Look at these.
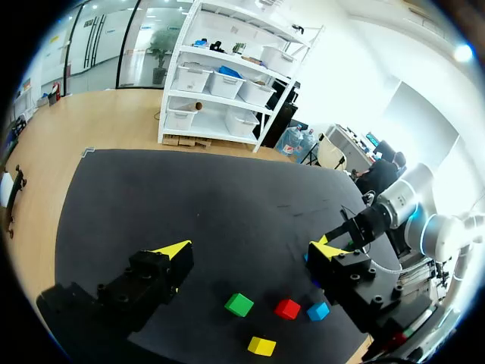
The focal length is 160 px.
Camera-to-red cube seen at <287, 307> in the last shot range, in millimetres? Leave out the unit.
208
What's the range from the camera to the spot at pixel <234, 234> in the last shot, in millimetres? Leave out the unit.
306
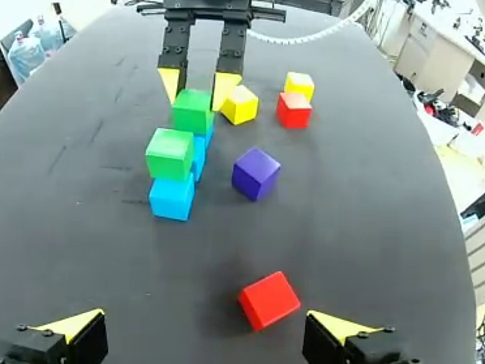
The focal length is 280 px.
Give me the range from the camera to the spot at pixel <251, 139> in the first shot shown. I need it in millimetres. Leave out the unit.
1811
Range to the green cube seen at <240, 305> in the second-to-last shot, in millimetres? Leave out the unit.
190
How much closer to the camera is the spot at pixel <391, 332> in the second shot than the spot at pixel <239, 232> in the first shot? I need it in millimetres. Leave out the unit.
243
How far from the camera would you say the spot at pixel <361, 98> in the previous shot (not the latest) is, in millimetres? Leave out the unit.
2325
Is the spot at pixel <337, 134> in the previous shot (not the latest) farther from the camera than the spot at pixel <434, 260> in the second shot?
yes
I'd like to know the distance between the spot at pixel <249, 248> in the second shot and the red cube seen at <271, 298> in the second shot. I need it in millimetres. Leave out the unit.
58
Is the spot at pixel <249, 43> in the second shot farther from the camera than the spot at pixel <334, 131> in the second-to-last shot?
no
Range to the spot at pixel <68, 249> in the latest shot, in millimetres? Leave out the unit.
197
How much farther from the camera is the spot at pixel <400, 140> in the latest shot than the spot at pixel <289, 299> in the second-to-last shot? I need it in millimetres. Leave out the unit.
119
